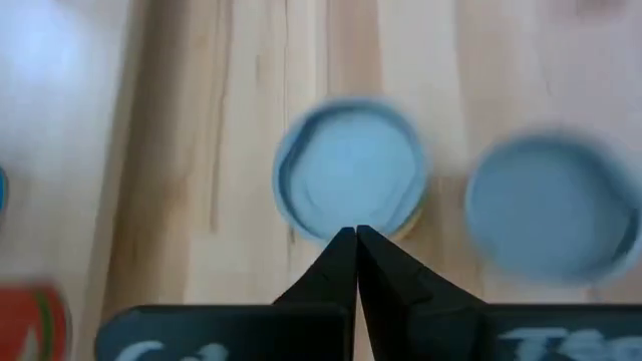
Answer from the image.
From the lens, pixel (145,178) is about 232 millimeters away.
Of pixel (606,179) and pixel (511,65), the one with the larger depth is pixel (511,65).
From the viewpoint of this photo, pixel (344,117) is 146 millimeters away.
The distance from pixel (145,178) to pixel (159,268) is 65 millimeters.
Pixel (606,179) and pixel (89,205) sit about 253 millimeters from each other.
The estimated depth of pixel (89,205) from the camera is 184 millimeters.
